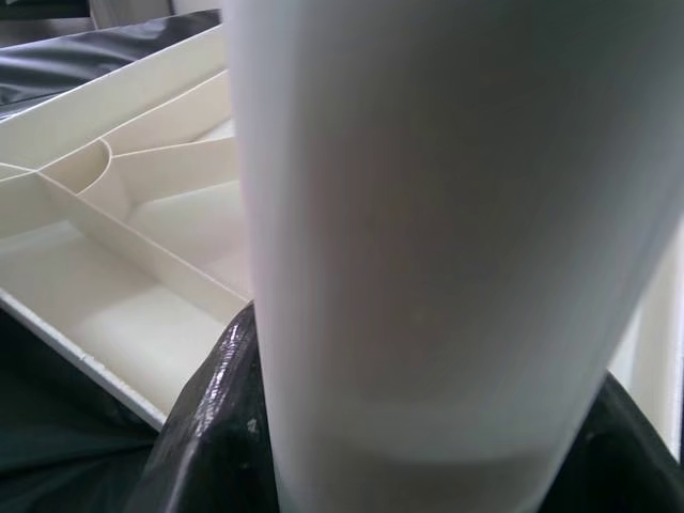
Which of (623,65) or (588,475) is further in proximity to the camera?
(588,475)

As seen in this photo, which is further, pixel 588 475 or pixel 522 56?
pixel 588 475

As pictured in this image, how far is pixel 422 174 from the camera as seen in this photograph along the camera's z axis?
4.4 centimetres

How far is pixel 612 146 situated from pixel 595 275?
0.056ft

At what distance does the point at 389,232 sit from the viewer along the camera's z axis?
0.046 meters

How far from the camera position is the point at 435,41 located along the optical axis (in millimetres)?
39

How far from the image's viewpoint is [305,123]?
0.048 metres

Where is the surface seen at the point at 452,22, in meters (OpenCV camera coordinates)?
(0.010, -0.021, 0.038)

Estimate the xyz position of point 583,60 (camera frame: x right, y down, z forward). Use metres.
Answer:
(0.022, -0.018, 0.040)

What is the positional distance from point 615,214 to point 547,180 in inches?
0.42

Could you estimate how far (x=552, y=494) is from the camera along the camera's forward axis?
0.061m

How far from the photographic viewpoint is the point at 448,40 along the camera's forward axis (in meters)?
0.039

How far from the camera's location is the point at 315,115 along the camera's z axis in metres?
0.047

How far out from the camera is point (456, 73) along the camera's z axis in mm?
40

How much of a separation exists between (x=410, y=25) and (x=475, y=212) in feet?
0.063

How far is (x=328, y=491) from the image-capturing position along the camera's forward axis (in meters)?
0.060

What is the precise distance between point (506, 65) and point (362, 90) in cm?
1.4

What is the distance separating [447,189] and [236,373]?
0.132 ft

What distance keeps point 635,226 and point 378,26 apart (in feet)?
0.126

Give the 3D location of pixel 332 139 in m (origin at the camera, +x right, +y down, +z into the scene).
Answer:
(-0.001, -0.012, 0.046)
